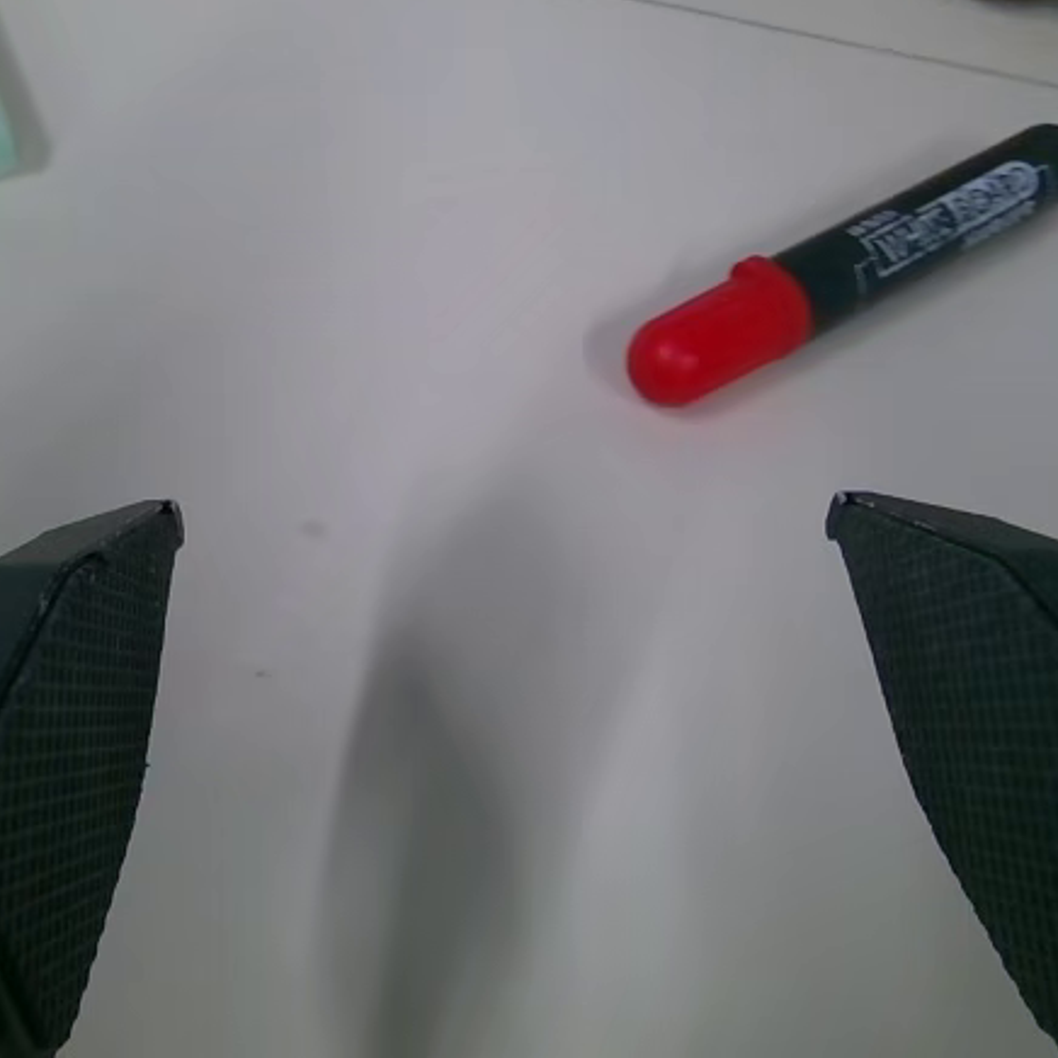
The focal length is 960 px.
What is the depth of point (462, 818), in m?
0.13
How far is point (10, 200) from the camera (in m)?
0.20
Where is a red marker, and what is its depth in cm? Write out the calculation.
Pixel: (785, 299)
Endpoints: (841, 226), (877, 298)
Size in pixels = sqrt((877 - 841)^2 + (298 - 226)^2) = 80 px
True size ≈ 1.5 cm
Distance from the camera = focal length * true size / size in pixels = 960 * 1.5 / 80 = 18.0 cm
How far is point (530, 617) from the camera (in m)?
0.15
